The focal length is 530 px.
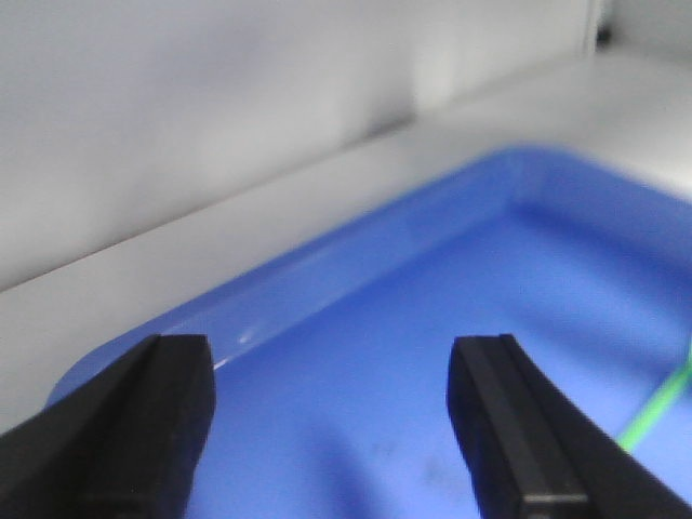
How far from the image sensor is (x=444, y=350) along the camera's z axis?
0.26 metres

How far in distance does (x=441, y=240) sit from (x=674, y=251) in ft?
0.40

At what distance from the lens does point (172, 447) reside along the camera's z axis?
0.08 metres

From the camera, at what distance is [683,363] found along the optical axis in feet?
0.76

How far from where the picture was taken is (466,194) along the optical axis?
0.33 m

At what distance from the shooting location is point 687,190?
344 millimetres

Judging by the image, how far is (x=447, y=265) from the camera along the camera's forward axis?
30.6 centimetres

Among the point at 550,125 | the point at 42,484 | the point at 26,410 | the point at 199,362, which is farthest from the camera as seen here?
the point at 550,125

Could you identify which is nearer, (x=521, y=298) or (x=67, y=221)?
(x=521, y=298)

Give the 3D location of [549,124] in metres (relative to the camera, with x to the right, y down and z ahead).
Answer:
(0.179, -0.093, 0.442)

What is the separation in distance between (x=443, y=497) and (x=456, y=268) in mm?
133

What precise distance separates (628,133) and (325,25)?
0.25 meters

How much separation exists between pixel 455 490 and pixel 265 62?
1.014 ft

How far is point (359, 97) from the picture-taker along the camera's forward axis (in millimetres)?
448

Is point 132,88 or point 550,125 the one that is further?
point 550,125

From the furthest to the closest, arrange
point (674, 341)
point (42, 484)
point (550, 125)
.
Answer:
1. point (550, 125)
2. point (674, 341)
3. point (42, 484)

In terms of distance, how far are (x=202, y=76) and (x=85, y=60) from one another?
0.07m

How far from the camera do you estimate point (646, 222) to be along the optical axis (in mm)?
290

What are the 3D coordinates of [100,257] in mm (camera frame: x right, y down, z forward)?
(-164, 14, 371)

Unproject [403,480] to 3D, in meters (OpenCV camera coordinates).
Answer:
(0.027, 0.095, 0.208)

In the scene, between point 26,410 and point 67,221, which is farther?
point 67,221

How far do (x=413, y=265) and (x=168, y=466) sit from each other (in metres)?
0.24

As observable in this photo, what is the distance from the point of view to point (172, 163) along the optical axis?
385mm
